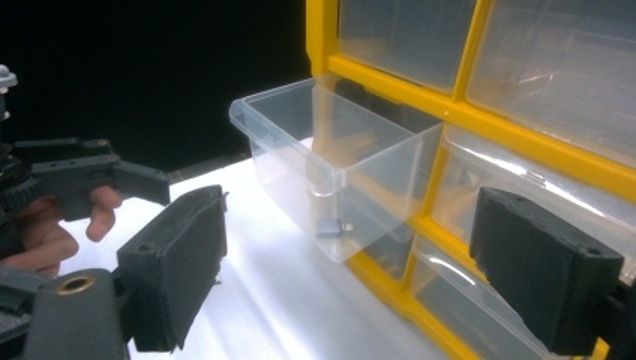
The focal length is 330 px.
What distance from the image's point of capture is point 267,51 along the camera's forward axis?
49.99 inches

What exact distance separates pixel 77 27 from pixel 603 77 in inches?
46.79

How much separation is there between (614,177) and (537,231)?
109 mm

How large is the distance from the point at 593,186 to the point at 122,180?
0.915 feet

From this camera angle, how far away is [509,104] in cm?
17.8

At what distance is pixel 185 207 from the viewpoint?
0.263 ft

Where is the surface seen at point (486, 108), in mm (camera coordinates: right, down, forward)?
(98, -41, 188)

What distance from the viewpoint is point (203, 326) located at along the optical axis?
30.6 cm

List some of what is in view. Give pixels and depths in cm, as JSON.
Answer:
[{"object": "drawer", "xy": [338, 171], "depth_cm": 17.0}]

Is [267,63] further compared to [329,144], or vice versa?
[267,63]

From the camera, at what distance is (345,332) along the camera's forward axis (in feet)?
1.00

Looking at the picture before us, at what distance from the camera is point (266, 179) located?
26.3cm

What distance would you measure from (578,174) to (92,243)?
1.511 feet

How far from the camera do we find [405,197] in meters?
0.23

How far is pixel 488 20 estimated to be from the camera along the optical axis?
0.562ft

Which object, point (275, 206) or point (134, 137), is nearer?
point (275, 206)

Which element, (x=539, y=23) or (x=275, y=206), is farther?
(x=275, y=206)

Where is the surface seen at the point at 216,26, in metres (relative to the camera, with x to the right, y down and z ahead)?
(-0.345, -0.527, 1.114)
